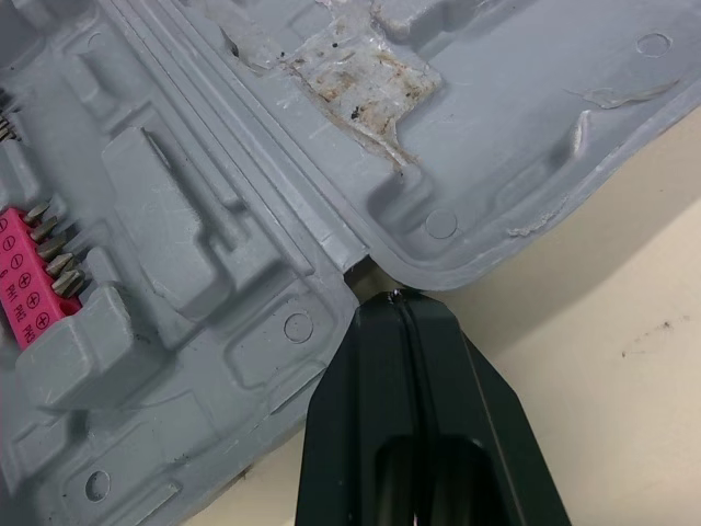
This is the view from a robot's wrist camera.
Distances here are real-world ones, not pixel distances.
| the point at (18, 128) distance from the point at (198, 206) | 9.8 cm. |
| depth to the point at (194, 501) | 9.1 cm. |
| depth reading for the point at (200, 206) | 12.1 cm. |
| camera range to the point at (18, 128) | 16.1 cm. |
